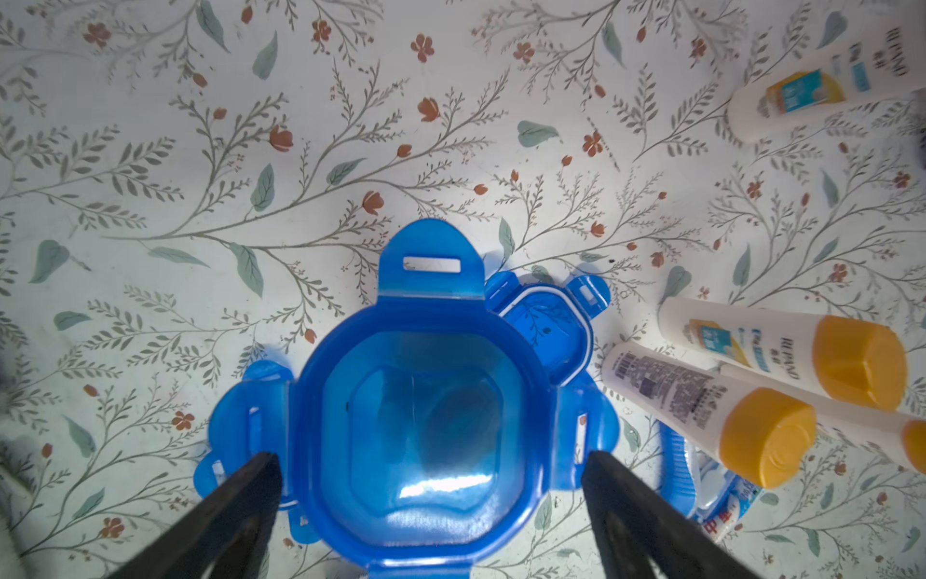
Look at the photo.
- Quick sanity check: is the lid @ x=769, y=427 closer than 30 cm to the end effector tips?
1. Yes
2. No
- 1.
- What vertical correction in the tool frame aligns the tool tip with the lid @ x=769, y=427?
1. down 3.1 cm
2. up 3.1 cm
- 1.
